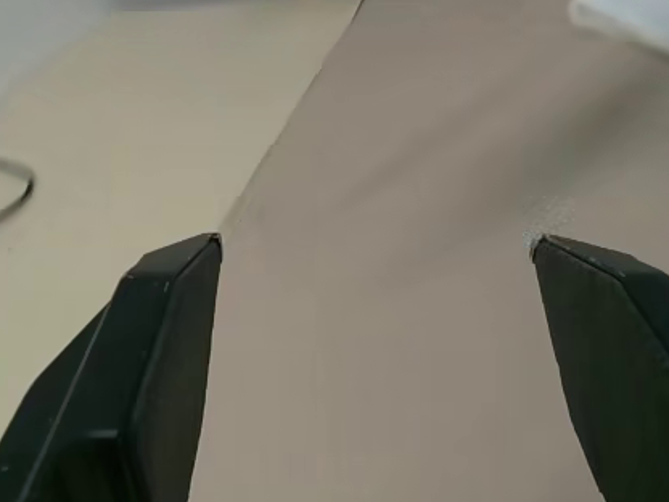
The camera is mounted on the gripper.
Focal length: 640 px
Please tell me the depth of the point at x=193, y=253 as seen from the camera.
Roughly 0.086 m.

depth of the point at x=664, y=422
About 0.069 m.

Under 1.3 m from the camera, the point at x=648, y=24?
Yes.

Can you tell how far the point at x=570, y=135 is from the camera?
Depth: 0.454 m.

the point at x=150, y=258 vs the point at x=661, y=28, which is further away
That would be the point at x=661, y=28.

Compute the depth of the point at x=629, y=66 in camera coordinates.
That's 0.506 m.

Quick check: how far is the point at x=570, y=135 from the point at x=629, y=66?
It comes to 0.107 m.

